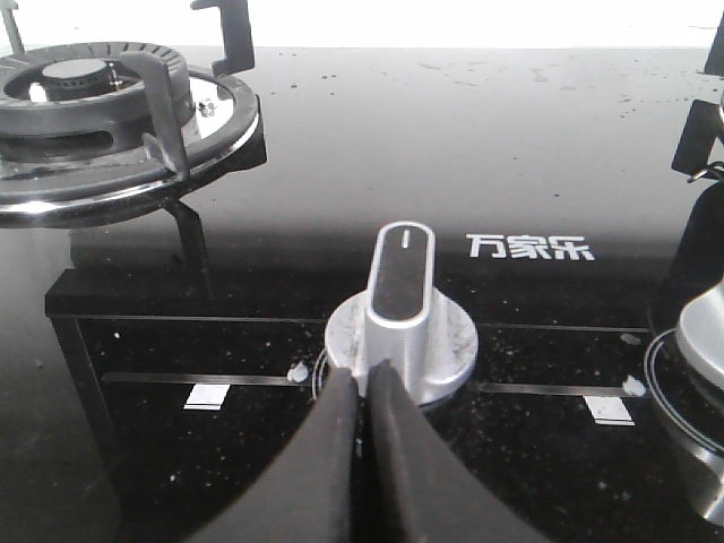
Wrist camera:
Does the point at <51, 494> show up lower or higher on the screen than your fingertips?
lower
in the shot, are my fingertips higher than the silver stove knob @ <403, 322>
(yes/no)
no
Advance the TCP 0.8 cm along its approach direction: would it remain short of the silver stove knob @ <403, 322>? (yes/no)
yes
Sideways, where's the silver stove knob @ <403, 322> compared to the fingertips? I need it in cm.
right 1.0 cm
